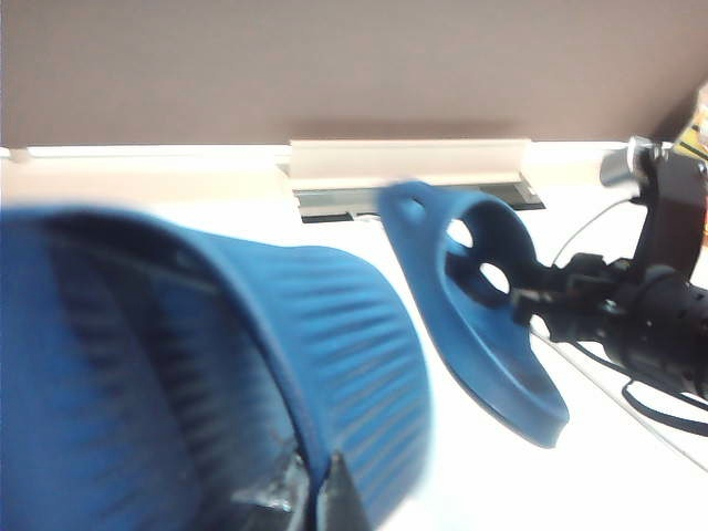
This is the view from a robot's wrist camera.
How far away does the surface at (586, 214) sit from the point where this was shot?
757 millimetres
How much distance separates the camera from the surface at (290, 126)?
673 millimetres
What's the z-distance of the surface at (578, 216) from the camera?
750 millimetres
